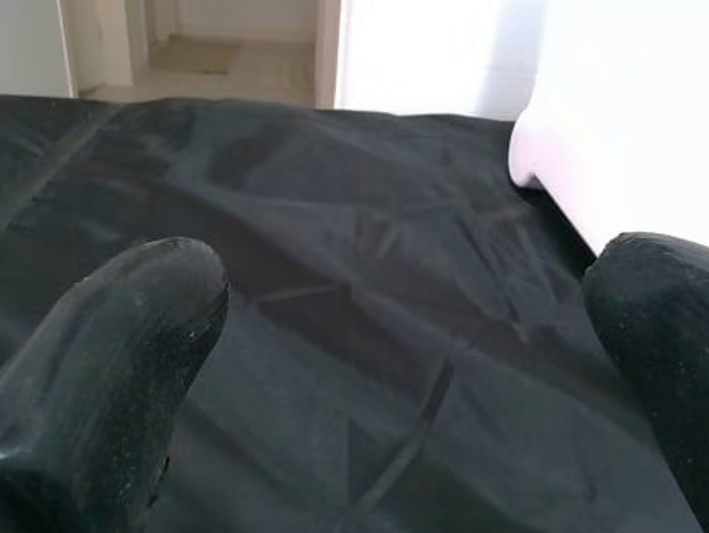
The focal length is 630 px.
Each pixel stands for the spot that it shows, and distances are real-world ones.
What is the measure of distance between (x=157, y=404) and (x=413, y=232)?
27.4cm

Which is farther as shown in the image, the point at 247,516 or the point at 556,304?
the point at 556,304

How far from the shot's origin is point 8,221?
1.047 feet

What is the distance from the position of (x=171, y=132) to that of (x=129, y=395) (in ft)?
1.28

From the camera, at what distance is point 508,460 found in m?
0.22

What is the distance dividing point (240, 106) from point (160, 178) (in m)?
0.14

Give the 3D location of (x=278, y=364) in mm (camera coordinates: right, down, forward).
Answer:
(-29, 38, 244)

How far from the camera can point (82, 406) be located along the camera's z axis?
0.06 m

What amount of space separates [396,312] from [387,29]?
0.32 metres

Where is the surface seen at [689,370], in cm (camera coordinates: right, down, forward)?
(4.0, 1.2, 7.4)

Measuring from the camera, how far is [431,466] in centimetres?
21.4

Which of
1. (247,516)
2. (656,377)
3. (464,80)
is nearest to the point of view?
(656,377)

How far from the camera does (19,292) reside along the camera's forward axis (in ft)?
0.89

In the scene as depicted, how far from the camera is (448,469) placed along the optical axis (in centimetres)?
21.4

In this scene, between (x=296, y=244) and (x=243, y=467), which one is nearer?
(x=243, y=467)

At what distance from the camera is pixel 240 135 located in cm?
43.3

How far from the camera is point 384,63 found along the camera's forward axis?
1.711ft

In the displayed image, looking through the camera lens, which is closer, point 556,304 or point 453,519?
point 453,519

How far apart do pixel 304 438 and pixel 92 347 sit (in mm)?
160

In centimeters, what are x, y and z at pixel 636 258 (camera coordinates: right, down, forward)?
(4.1, -0.1, 9.1)

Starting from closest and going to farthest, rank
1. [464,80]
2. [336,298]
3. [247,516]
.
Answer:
[247,516]
[336,298]
[464,80]

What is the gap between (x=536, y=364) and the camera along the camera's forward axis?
26.0 centimetres
